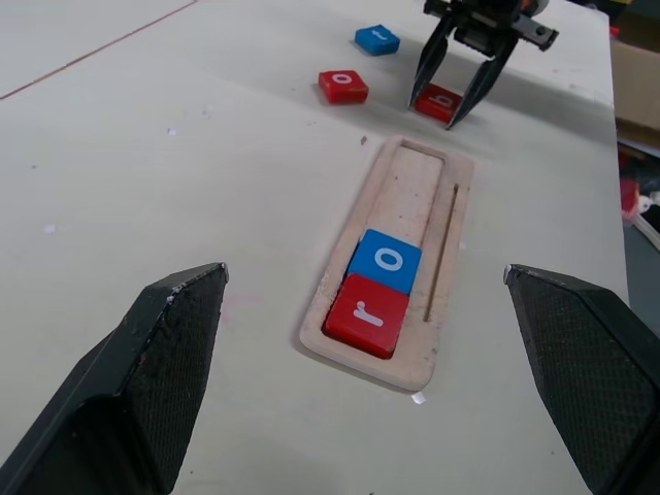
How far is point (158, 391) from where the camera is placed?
66 mm

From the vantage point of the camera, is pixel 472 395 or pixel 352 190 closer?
pixel 472 395

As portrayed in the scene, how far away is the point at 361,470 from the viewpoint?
5.68 inches

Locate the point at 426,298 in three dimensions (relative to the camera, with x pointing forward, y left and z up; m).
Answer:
(0.195, -0.047, -0.024)

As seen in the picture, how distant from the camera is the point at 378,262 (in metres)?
0.200

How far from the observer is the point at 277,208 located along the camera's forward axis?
8.53 inches

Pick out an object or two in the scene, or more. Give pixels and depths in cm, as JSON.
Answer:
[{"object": "blue block", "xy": [378, 39], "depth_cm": 34.8}]

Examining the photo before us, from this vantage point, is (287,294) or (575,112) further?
(575,112)

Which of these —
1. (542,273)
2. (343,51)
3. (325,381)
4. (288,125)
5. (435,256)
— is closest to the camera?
(542,273)

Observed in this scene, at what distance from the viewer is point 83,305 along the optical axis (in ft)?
0.544

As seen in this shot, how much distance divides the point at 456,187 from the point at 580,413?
0.646 ft

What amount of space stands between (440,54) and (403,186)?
121 mm

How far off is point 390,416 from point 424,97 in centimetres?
23.5

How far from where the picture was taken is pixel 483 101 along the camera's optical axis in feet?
1.084

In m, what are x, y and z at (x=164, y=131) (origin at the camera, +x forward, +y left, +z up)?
(0.240, 0.098, 0.070)

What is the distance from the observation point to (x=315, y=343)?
170 millimetres

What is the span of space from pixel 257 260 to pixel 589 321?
146mm

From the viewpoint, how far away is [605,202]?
0.274m
